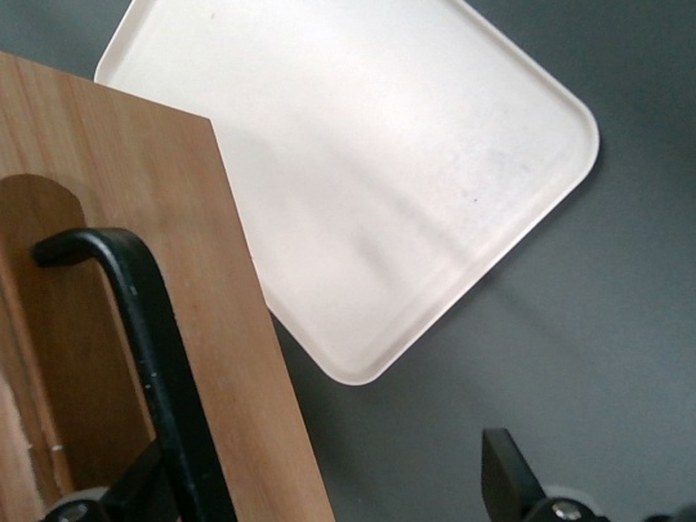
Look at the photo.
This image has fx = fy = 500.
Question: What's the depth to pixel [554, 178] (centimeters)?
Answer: In camera coordinates, pixel [554, 178] has a depth of 33.1 cm.

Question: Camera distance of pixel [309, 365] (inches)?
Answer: The distance from the camera to pixel [309, 365] is 16.7 in.

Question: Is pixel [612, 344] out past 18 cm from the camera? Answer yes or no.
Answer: Yes

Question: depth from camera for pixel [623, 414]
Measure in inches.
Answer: The estimated depth of pixel [623, 414] from the camera is 13.0 in.

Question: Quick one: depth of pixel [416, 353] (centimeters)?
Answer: From the viewpoint of this photo, pixel [416, 353] is 38.5 cm away.

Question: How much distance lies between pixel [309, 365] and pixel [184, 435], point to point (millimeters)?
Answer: From pixel [309, 365] to pixel [184, 435] it is 306 mm.

